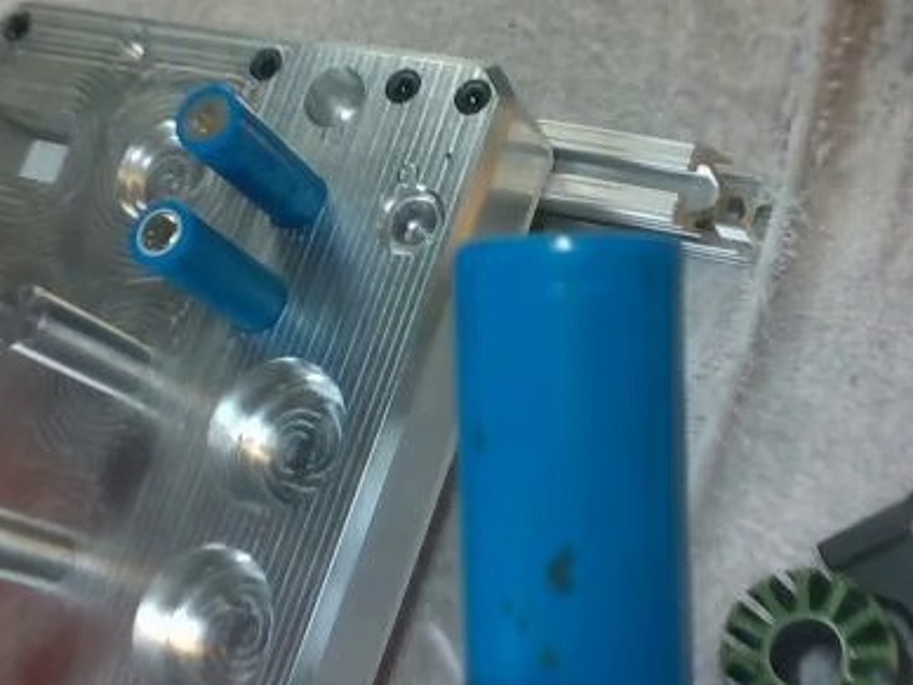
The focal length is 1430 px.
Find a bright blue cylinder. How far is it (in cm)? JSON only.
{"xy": [172, 243], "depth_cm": 33.1}
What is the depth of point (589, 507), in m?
0.08
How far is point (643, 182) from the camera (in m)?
0.38
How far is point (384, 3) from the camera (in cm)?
45.6
